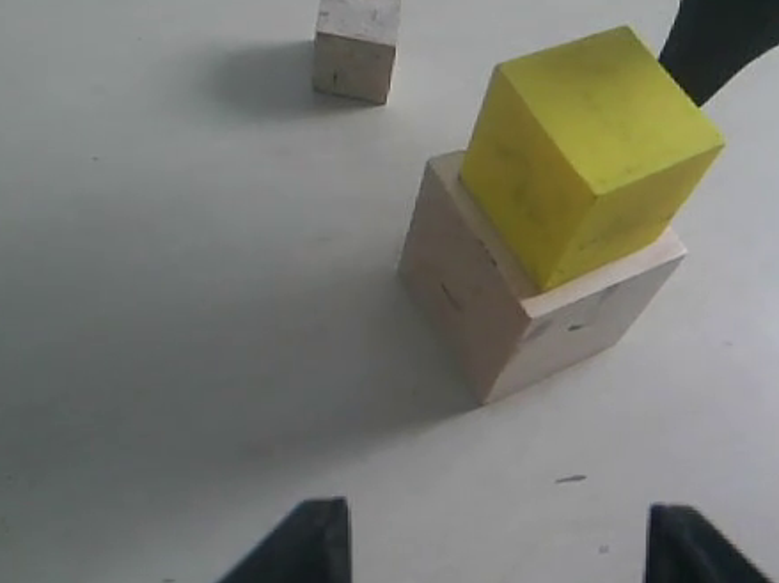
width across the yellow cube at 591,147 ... 0.081 m
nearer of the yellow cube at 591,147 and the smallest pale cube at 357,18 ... The yellow cube
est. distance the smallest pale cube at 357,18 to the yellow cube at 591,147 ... 0.199 m
